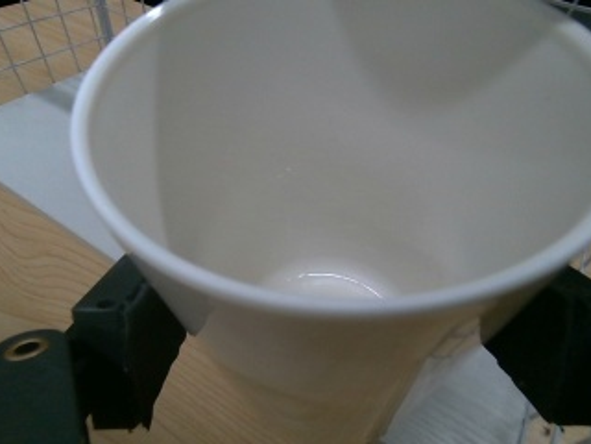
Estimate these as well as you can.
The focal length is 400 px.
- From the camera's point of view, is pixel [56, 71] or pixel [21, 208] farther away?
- The more distant is pixel [56, 71].
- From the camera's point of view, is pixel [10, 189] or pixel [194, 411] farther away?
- The more distant is pixel [10, 189].
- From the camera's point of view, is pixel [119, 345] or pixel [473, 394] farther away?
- The more distant is pixel [473, 394].
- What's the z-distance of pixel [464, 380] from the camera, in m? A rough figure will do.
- Looks like 0.18m.
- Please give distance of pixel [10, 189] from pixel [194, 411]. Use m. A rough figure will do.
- Looks like 0.18m.
